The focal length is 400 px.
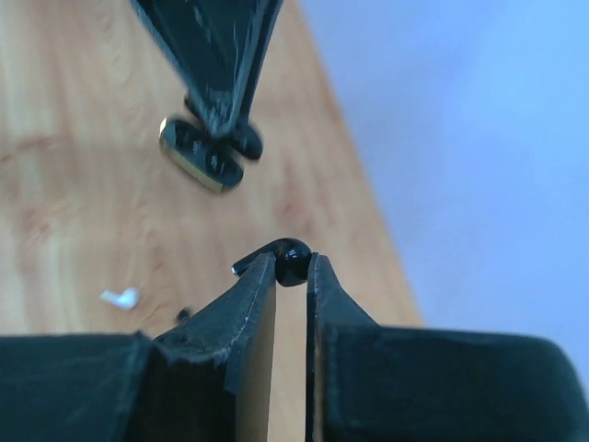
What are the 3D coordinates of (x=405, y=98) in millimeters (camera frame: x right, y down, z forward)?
(151, -167, 531)

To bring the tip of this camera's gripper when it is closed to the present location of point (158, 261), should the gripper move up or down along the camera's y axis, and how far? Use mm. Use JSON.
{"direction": "down", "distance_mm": 24}

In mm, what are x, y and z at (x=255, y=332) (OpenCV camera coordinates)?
(-9, 27, 94)

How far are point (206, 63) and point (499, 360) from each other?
7.66 inches

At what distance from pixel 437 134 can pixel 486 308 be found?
0.221m

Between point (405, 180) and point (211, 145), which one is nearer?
point (211, 145)

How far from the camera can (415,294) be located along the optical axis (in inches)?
21.80

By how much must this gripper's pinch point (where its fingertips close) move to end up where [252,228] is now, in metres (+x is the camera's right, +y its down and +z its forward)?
(-0.047, -0.008, 0.327)

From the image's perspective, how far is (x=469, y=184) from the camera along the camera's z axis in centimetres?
46.5

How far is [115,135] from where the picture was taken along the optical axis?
17.33 inches

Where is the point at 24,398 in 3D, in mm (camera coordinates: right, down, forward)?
(-22, 14, 32)

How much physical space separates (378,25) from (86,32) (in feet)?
1.253

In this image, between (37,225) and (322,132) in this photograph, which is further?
(322,132)

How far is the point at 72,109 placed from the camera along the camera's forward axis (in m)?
0.429

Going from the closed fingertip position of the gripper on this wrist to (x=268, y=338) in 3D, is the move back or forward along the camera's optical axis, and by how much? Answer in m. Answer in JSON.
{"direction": "back", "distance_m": 0.026}

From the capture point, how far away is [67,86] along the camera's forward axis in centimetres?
43.7

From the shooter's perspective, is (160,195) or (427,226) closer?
(160,195)

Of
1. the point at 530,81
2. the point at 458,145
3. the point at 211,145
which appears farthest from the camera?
the point at 458,145

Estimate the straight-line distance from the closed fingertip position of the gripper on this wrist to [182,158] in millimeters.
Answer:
104

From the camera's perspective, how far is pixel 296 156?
0.556 m

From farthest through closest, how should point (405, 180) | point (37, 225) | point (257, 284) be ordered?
point (405, 180)
point (37, 225)
point (257, 284)

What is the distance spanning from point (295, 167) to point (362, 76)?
0.594 ft

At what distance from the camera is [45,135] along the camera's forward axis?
404 mm

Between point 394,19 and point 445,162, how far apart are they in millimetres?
211

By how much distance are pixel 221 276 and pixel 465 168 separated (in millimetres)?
312

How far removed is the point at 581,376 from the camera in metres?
0.388

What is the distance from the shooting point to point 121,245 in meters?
0.398
